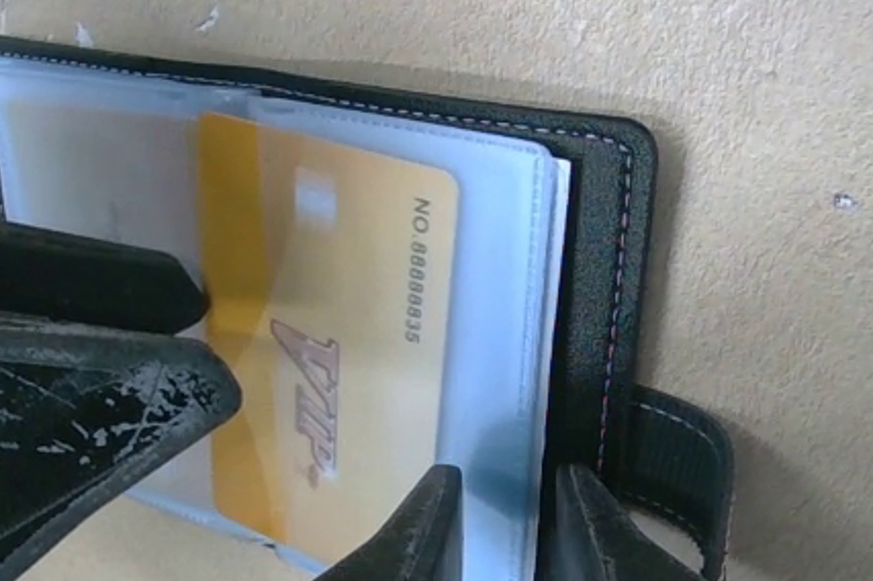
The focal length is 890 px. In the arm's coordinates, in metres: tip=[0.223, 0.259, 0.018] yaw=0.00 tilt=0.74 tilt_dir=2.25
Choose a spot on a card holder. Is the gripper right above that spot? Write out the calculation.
Card holder: pixel (630, 432)
Spot straight below the gripper: (512, 479)
Offset right in the image ≈ 0.018 m
Offset up in the image ≈ 0.010 m
Image right, in the arm's axes = (cos(yaw), sin(yaw)) = (cos(0.00), sin(0.00)) = (1.000, 0.000)
Image up, in the arm's axes = (-sin(yaw), cos(yaw)) = (0.000, 1.000)
Move = offset right × image right + offset up × image up = 0.018 × (1.000, 0.000) + 0.010 × (0.000, 1.000) = (0.018, 0.010) m
Goal = tip + move = (0.223, 0.259) + (0.018, 0.010) = (0.241, 0.269) m
Distance to move = √(0.018² + 0.010²) = 0.021 m
Lined up (within 0.02 m)? 0.021 ≥ 0.02, so no
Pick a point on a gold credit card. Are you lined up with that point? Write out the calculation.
Gold credit card: pixel (330, 217)
Spot straight below the gripper: (512, 479)
Offset right in the image ≈ -0.033 m
Offset up in the image ≈ 0.042 m
Image right, in the arm's axes = (cos(yaw), sin(yaw)) = (cos(0.00), sin(0.00)) = (1.000, 0.000)
Image up, in the arm's axes = (-sin(yaw), cos(yaw)) = (0.000, 1.000)
Move = offset right × image right + offset up × image up = -0.033 × (1.000, 0.000) + 0.042 × (0.000, 1.000) = (-0.033, 0.042) m
Goal = tip + move = (0.223, 0.259) + (-0.033, 0.042) = (0.190, 0.301) m
Distance to move = √((-0.033)² + 0.042²) = 0.053 m
Lined up (within 0.02 m)? 0.053 ≥ 0.02, so no
